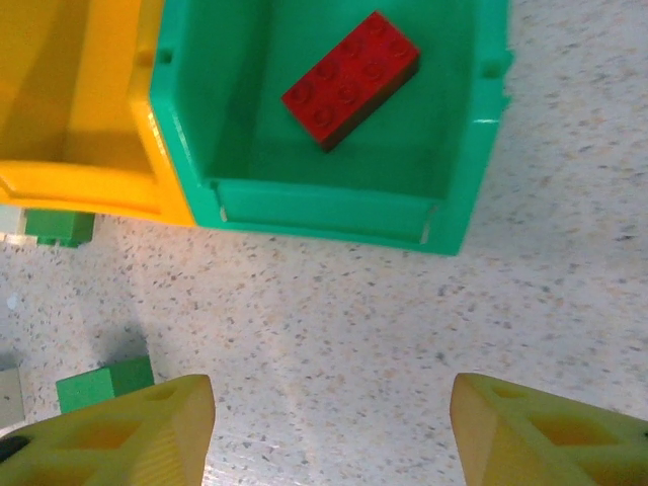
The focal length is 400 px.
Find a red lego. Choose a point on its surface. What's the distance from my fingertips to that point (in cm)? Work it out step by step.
Where the fingertips would meet: at (331, 394), depth ≈ 9.3 cm
Red lego: at (350, 78), depth ≈ 18.8 cm
Ahead = object depth − fingertip depth = 18.8 − 9.3 = 9.5 cm
Right of the fingertips ≈ 1.1 cm
Down from the fingertips ≈ -11.5 cm
Total distance = √(ahead² + right² + down²) = √(9.5² + 1.1² + (-11.5)²) = 15.0 cm
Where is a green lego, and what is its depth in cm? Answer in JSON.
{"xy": [101, 385], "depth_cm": 19.1}
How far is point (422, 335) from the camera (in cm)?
19.6
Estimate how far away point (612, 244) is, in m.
0.183
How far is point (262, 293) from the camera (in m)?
0.212
